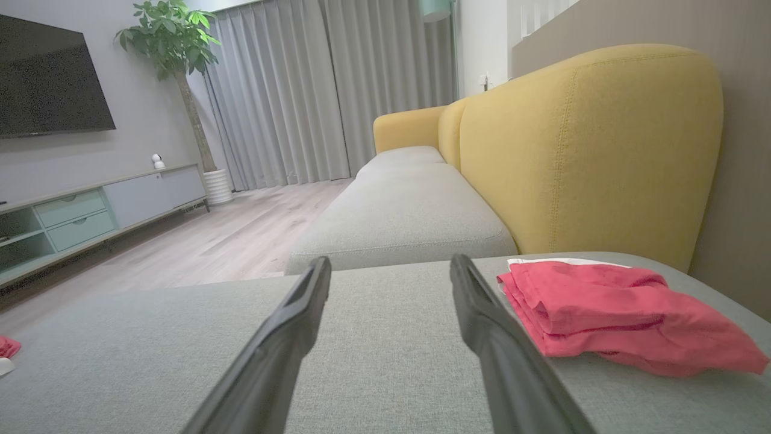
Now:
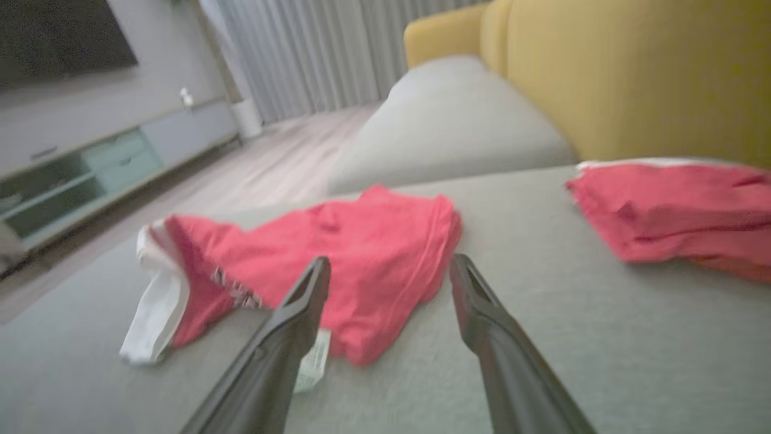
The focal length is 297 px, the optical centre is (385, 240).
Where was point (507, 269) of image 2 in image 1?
[443, 361]
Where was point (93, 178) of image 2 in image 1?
[40, 235]
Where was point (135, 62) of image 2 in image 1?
[111, 127]
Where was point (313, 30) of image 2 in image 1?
[291, 113]
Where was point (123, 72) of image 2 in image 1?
[94, 134]
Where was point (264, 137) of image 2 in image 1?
[232, 204]
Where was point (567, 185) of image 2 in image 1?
[499, 279]
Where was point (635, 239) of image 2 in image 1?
[548, 335]
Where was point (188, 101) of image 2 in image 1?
[159, 166]
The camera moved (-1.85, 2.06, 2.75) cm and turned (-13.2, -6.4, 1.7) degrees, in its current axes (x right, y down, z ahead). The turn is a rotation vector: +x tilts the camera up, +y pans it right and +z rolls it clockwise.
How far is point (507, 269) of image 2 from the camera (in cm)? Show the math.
Same point in image 1: (443, 361)
Lens distortion: small
With the camera's turn undone = (443, 361) rotated by (13.2, 6.4, -1.7) degrees = (476, 287)
Shift in x = 476 - 507 = -31 px
Pixels from centre = 476 - 385 = 91 px
Depth = (focal length * move right - pixels from centre * move ahead) / shift = (297 * (-1.85) - 91 * 2.75) / (-31) = (-549.45 - 250.25) / (-31) = -799.7 / (-31) = 25.8 cm
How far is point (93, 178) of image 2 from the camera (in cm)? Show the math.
Same point in image 1: (40, 235)
Lens distortion: too large to triangulate
Depth ≈ 174.3 cm
